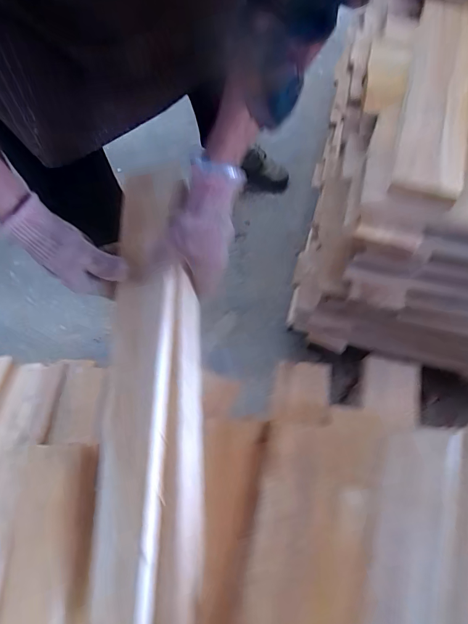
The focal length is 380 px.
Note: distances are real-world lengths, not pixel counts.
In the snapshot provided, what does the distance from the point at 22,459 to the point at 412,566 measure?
0.49 meters

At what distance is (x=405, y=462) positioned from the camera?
1.364 feet

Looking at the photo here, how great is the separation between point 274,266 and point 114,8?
682mm

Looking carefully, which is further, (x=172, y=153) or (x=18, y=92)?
(x=172, y=153)

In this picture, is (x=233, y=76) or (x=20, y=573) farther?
(x=20, y=573)

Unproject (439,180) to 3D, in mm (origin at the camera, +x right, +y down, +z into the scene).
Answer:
(217, -138, 413)

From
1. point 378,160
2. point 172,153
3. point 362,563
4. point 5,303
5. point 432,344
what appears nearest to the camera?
point 362,563

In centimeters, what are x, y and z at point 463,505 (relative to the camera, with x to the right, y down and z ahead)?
(22.8, 19.4, 37.4)

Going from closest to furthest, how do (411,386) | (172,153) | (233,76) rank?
(233,76) → (411,386) → (172,153)

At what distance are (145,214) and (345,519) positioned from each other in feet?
1.35

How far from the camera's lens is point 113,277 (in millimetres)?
419

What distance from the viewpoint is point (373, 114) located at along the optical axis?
48.9cm

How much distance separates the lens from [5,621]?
40.3cm

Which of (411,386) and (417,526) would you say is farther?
(411,386)

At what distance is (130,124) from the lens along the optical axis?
56.2cm

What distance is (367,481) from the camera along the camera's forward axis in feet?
1.36

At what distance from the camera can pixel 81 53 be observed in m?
0.47

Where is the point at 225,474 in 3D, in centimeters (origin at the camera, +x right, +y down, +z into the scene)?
(-1.1, 20.4, 46.1)

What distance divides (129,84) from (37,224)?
264 millimetres

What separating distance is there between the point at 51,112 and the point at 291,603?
0.64m

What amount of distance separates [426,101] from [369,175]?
0.12m

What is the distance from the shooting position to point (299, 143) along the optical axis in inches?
41.83

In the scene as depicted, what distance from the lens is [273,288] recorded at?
3.360 ft
